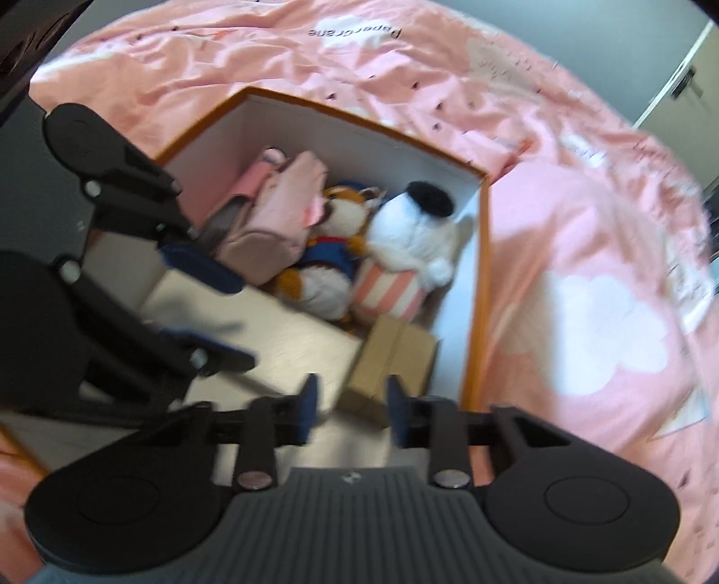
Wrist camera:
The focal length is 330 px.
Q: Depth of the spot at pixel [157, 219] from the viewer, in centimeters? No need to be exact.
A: The camera is 13 cm from the spot at pixel [157, 219].
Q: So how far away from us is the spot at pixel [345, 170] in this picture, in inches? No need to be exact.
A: Approximately 11 in.
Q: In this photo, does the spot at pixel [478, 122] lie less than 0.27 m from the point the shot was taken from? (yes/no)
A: no
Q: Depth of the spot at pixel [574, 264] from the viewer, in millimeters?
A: Estimated at 245 mm.
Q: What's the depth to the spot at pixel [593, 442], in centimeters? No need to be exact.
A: 16 cm or so.
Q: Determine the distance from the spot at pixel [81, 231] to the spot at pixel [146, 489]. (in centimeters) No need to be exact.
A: Looks like 9 cm.
